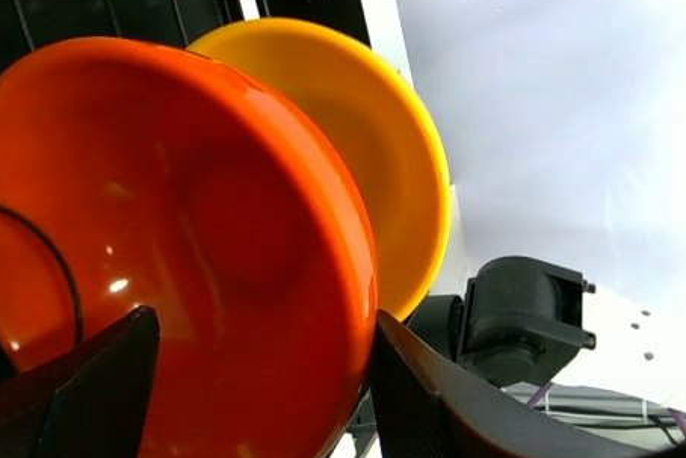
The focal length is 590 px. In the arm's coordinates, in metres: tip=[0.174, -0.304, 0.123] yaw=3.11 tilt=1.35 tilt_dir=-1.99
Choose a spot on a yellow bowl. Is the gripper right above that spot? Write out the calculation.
Yellow bowl: at (351, 92)
Where the gripper would land: (259, 318)
Offset right in the image ≈ 0.024 m
Offset up in the image ≈ 0.070 m
Image right, in the arm's axes = (cos(yaw), sin(yaw)) = (cos(3.11), sin(3.11)) = (-1.000, 0.032)
Image up, in the arm's axes = (-sin(yaw), cos(yaw)) = (-0.032, -1.000)
Move = offset right × image right + offset up × image up = 0.024 × (-1.000, 0.032) + 0.070 × (-0.032, -1.000) = (-0.026, -0.069) m
Target = tip + move = (0.174, -0.304) + (-0.026, -0.069) = (0.148, -0.373) m
Distance to move = √((-0.026)² + (-0.069)²) = 0.074 m
Lined up (within 0.02 m)? 0.074 ≥ 0.02, so no
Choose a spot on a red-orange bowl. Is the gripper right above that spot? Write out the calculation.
Red-orange bowl: at (189, 195)
Where the gripper would land: (259, 318)
Offset right in the image ≈ -0.006 m
Offset up in the image ≈ 0.035 m
Image right, in the arm's axes = (cos(yaw), sin(yaw)) = (cos(3.11), sin(3.11)) = (-1.000, 0.032)
Image up, in the arm's axes = (-sin(yaw), cos(yaw)) = (-0.032, -1.000)
Move = offset right × image right + offset up × image up = -0.006 × (-1.000, 0.032) + 0.035 × (-0.032, -1.000) = (0.005, -0.035) m
Target = tip + move = (0.174, -0.304) + (0.005, -0.035) = (0.179, -0.339) m
Distance to move = √(0.005² + (-0.035)²) = 0.035 m
Lined up (within 0.02 m)? 0.035 ≥ 0.02, so no
